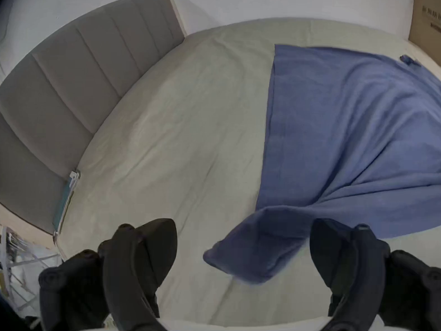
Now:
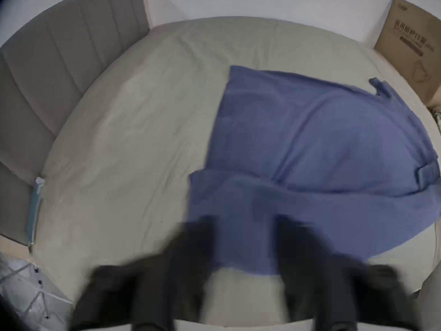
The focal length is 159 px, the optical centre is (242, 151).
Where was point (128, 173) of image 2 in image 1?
[164, 166]
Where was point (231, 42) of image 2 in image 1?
[267, 39]
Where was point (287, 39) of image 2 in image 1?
[322, 32]
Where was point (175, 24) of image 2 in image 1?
[208, 30]
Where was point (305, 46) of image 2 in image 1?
[341, 38]
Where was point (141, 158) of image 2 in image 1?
[179, 151]
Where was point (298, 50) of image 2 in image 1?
[335, 42]
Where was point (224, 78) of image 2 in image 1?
[265, 71]
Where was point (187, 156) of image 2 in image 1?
[230, 147]
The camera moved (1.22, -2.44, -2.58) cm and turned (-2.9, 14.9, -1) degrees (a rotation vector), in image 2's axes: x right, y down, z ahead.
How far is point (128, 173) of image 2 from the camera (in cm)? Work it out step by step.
Same point in image 1: (164, 166)
Lens distortion: too large to triangulate
Depth by eye ≈ 20.3 cm
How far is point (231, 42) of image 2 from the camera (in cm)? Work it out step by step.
Same point in image 1: (267, 39)
Lens distortion: too large to triangulate
Depth by eye ≈ 43.9 cm
